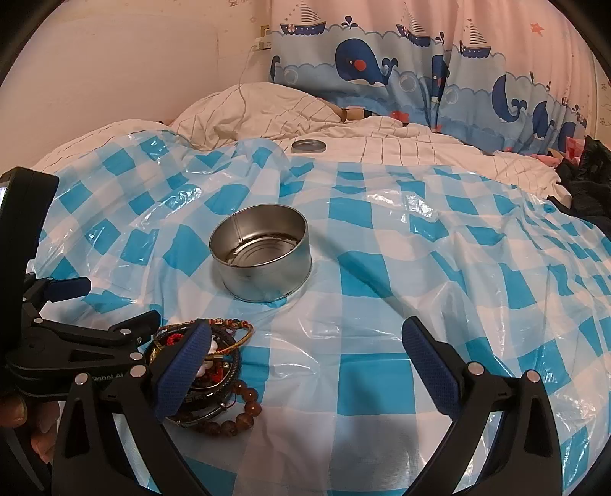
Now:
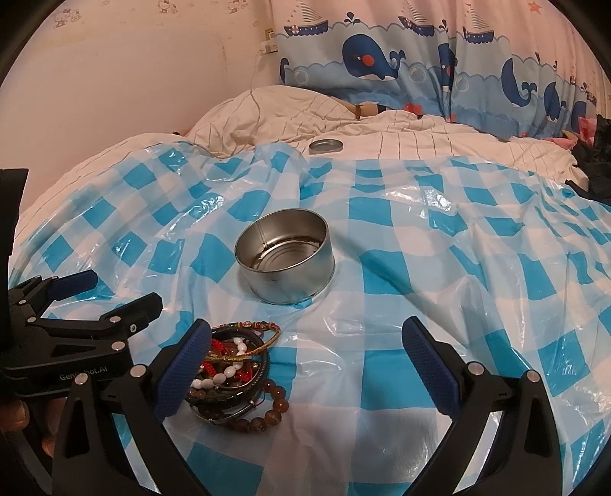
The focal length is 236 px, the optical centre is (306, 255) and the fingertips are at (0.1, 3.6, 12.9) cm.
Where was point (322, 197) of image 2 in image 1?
[301, 195]
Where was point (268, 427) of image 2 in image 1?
[240, 431]
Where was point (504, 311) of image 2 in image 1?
[485, 319]
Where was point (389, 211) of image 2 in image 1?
[370, 213]
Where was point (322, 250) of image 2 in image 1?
[300, 247]
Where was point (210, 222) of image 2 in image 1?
[186, 214]
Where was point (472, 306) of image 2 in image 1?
[453, 312]
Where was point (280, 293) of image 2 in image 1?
[254, 290]
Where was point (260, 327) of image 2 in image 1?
[232, 325]
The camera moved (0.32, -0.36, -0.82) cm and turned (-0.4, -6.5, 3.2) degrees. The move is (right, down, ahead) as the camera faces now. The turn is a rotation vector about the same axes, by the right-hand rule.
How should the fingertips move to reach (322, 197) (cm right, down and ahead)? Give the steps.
Match in image 1: (301, 195)
Lens distortion: small
Corrected for the turn = (301, 195) rotated by (0.4, 6.5, -3.2) degrees = (324, 193)
Shift in y = 193 − 197 = -4 px, too small to triangulate
Estimated depth ≈ 35.7 cm
Right of the camera ≈ 2.4 cm
Down from the camera ≈ -9.1 cm
Offset = (right, down, depth) − fingertips = (2.4, -9.1, 35.7) − (0.1, 3.6, 12.9) = (2.3, -12.7, 22.8) cm
Between the fingers? no
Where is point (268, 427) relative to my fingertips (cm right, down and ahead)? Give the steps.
Match in image 1: (240, 431)
Lens distortion: too large to triangulate
Estimated depth ≈ 13.0 cm
Right of the camera ≈ -2.7 cm
Down from the camera ≈ 11.9 cm
Offset = (right, down, depth) − fingertips = (-2.7, 11.9, 13.0) − (0.1, 3.6, 12.9) = (-2.8, 8.3, 0.1) cm
Between the fingers? no
